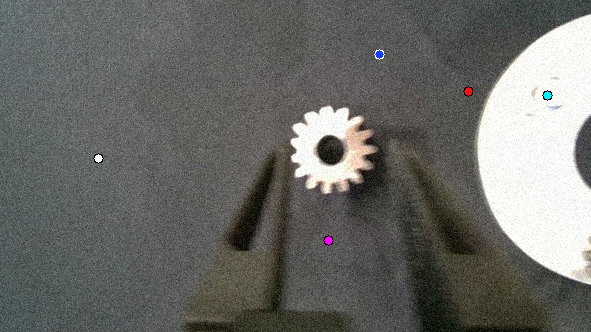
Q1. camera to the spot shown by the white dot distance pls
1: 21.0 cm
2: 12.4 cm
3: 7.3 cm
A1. 1

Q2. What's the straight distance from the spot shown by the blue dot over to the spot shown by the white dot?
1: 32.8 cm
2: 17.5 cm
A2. 2

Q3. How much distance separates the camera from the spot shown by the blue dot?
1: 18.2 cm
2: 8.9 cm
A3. 1

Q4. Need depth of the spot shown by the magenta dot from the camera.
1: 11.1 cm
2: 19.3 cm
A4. 2

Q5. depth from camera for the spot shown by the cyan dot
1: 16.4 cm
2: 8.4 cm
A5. 1

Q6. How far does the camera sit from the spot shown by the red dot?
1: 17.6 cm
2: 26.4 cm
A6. 1

